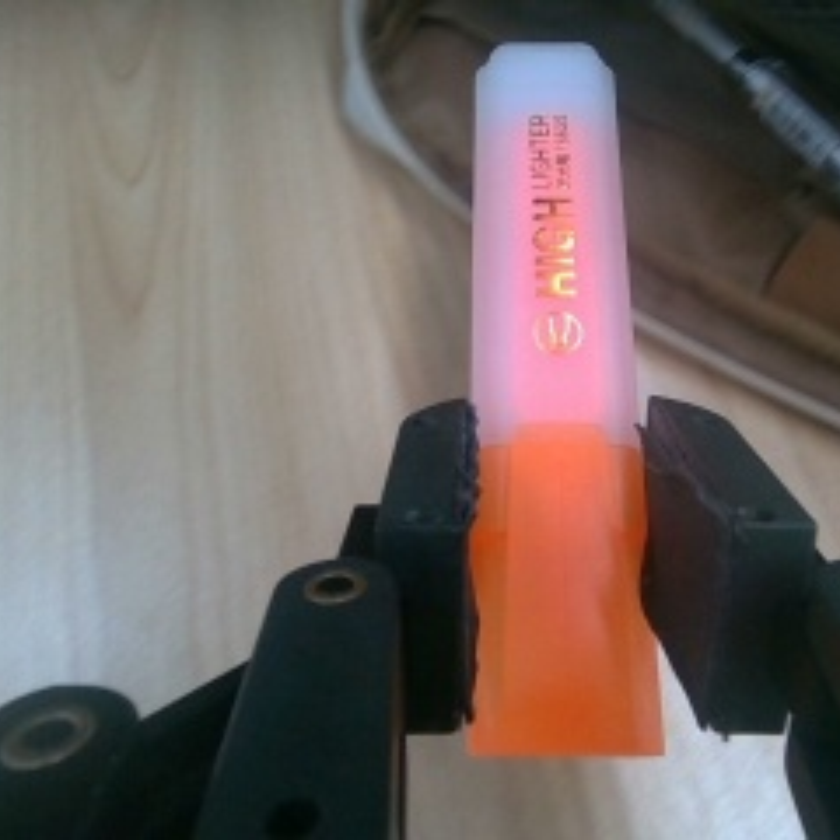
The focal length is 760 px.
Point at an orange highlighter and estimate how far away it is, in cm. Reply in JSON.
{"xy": [568, 652], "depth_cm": 7.9}
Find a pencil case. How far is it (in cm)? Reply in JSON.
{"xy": [778, 292], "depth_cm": 15.9}
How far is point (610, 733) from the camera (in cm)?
7.7
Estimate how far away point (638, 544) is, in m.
0.09
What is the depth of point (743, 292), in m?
0.16
